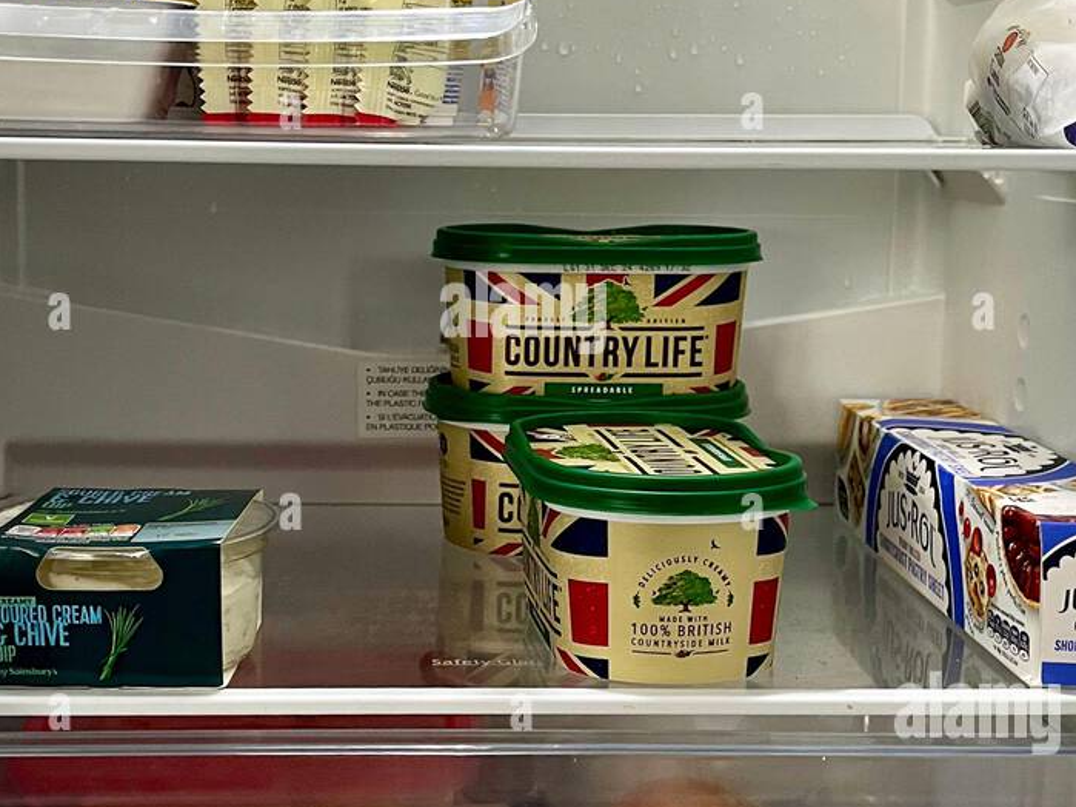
Comparing point x=807, y=222 and point x=678, y=573, the more distant object is point x=807, y=222.
The green butter tub lid @ x=593, y=244 appears at a camera distance of 889 millimeters.
Point x=1072, y=111 appears at a camera distance of 775 millimeters.
